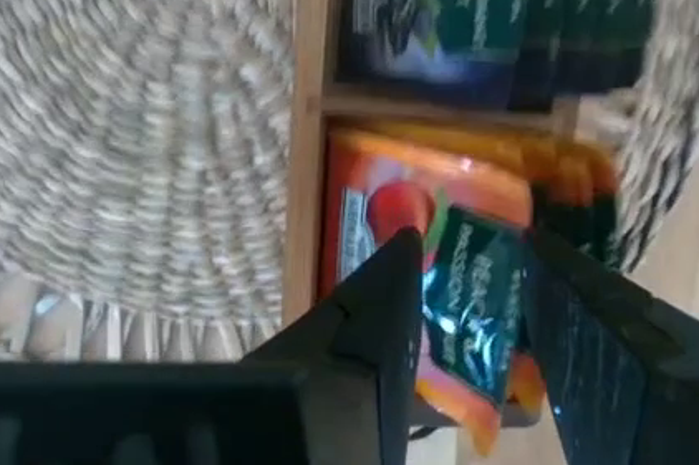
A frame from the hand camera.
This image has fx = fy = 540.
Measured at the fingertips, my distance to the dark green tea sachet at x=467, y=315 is 20 millimeters.
